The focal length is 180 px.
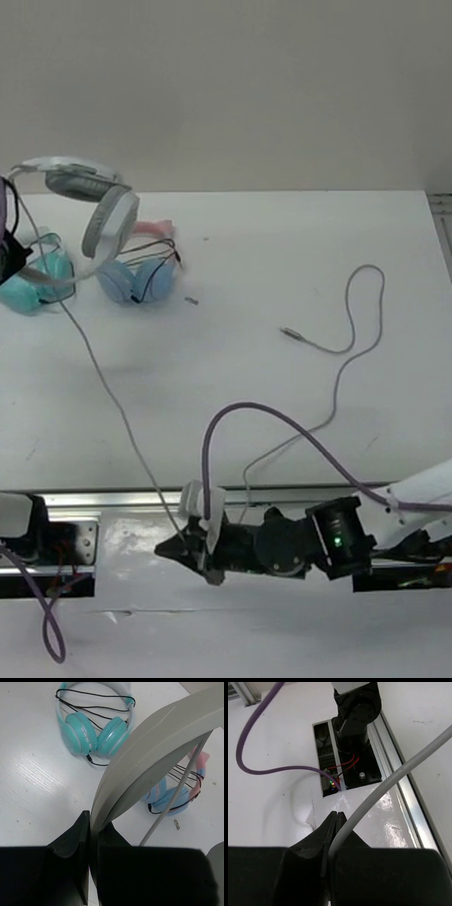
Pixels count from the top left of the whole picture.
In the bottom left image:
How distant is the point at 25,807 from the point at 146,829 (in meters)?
0.297

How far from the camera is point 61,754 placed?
0.414 metres

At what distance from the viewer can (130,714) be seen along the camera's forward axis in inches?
17.56

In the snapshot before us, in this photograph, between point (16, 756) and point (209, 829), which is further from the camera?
point (209, 829)

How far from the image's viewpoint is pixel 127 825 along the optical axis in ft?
1.507

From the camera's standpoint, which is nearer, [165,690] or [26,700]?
[26,700]

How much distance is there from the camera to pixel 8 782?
382 millimetres

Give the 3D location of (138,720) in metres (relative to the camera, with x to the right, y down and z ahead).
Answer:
(0.067, -0.187, 0.469)

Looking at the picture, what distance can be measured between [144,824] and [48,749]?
0.295 metres

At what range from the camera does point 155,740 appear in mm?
78

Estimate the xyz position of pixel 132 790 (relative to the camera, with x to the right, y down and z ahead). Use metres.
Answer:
(0.010, -0.002, 0.094)

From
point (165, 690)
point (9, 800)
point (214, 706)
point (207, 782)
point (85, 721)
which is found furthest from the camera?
point (207, 782)

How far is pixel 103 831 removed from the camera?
0.097 m

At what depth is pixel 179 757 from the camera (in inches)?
3.52

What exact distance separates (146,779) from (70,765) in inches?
13.82

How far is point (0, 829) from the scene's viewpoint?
0.377 metres

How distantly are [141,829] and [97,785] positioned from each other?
0.525ft
